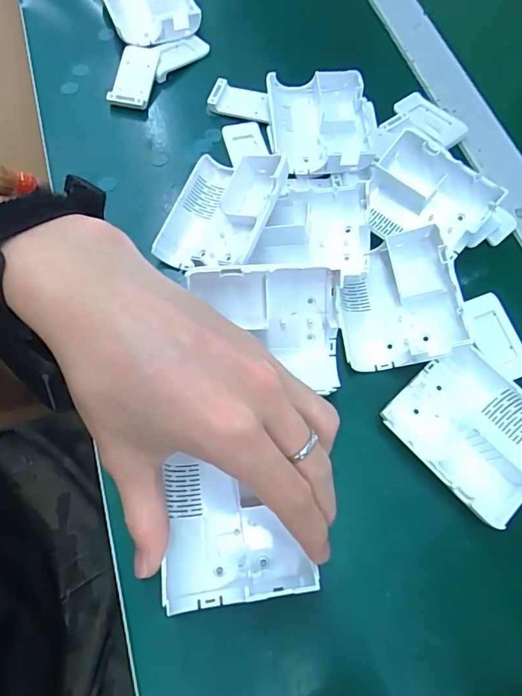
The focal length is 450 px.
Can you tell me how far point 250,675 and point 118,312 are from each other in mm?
180

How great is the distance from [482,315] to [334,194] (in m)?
0.120

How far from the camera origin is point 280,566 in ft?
0.710

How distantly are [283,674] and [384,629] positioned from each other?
5.2 centimetres

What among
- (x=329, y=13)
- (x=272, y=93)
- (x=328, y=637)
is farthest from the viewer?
(x=329, y=13)

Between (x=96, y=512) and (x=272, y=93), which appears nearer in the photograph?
(x=272, y=93)

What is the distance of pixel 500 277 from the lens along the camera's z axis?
0.295 m

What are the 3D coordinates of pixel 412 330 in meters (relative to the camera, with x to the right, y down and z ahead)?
(0.091, -0.010, 0.265)

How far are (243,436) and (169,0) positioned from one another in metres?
0.389

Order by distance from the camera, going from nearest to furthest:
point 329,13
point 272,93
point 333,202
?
point 333,202 < point 272,93 < point 329,13

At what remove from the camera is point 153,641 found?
21.9 cm

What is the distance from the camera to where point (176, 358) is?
164mm

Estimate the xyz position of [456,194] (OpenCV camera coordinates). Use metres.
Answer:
(0.130, -0.102, 0.292)

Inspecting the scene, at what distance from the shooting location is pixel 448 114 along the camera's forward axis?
0.342 m

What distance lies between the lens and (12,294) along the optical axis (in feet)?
0.552

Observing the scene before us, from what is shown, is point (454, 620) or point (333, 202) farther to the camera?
point (333, 202)

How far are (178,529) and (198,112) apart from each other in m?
0.294

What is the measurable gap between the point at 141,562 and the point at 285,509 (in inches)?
2.84

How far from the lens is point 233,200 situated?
275 mm

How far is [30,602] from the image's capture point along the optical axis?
315mm

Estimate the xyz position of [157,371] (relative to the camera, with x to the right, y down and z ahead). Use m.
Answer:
(-0.037, 0.008, 0.162)

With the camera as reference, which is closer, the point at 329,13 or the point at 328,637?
the point at 328,637

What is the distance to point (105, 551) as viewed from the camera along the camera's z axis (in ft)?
1.215
